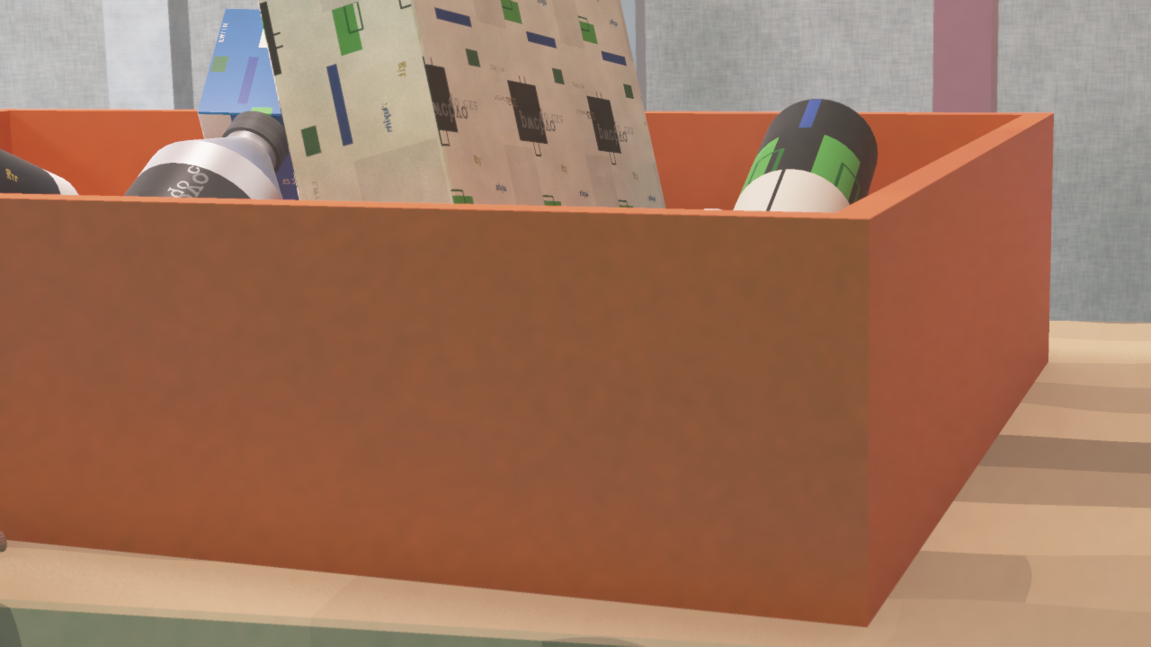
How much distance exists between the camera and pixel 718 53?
3.987 m

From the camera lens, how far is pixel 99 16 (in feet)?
13.695

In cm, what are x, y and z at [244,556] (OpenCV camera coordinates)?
(-10.9, 7.7, 63.0)

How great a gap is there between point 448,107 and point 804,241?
0.557ft

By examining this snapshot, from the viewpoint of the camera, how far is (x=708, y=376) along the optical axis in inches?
22.06

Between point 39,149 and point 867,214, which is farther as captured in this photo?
point 39,149

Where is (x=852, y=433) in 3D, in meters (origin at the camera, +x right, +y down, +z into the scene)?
(0.080, 0.032, 0.548)

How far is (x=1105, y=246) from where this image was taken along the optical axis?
155.12 inches

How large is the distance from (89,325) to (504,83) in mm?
180

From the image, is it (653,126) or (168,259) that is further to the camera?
(653,126)

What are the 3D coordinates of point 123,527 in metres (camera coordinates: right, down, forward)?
(-0.153, 0.069, 0.646)

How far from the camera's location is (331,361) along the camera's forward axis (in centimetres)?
60.5

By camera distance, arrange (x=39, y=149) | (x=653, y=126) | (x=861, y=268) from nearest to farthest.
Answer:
1. (x=861, y=268)
2. (x=653, y=126)
3. (x=39, y=149)

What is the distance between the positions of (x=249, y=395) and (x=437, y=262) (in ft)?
0.272

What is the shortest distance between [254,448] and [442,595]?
82 mm

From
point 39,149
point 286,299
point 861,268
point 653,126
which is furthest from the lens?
point 39,149

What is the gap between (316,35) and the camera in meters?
0.669

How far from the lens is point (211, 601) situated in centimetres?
59.4

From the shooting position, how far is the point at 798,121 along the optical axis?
0.853 m

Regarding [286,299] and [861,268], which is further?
[286,299]

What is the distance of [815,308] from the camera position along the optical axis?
1.788ft

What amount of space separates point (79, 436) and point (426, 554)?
132 millimetres

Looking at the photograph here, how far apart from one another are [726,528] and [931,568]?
83 millimetres
